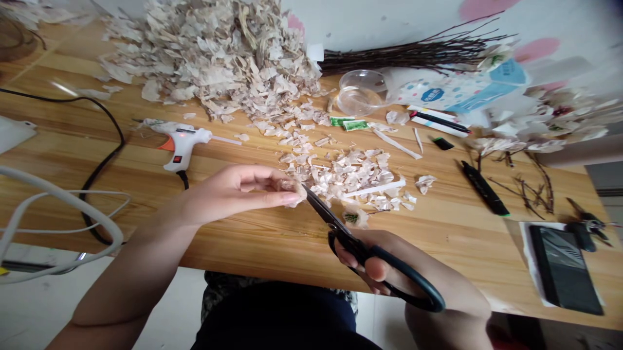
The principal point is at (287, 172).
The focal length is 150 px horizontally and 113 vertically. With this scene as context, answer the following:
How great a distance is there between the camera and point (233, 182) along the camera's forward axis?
14.1cm

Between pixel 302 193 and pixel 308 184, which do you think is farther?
pixel 308 184

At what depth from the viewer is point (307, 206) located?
25.7 centimetres

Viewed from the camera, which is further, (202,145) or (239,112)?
(239,112)

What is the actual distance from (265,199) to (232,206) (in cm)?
2.7

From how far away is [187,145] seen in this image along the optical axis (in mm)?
246

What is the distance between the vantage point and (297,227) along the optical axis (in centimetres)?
24.3

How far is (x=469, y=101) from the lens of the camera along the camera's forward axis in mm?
312

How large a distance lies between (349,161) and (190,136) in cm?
27.8

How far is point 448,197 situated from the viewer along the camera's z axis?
0.296 m

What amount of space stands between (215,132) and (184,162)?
3.57 inches

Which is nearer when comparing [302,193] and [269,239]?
[302,193]

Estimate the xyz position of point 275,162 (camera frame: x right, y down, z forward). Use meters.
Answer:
(-0.021, -0.023, 0.274)

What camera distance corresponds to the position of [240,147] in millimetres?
276

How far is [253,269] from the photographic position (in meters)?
0.218

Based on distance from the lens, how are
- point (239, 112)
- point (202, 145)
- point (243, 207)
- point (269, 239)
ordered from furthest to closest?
point (239, 112), point (202, 145), point (269, 239), point (243, 207)

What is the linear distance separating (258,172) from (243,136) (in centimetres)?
16.4

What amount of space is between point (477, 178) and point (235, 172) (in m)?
0.454

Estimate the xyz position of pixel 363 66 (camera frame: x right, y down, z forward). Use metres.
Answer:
(0.159, -0.289, 0.317)

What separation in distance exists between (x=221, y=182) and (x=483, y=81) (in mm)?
480

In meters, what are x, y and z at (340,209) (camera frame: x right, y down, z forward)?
(0.090, 0.083, 0.261)

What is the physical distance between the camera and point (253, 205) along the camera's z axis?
0.125 metres

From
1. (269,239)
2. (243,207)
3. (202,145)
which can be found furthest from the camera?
(202,145)
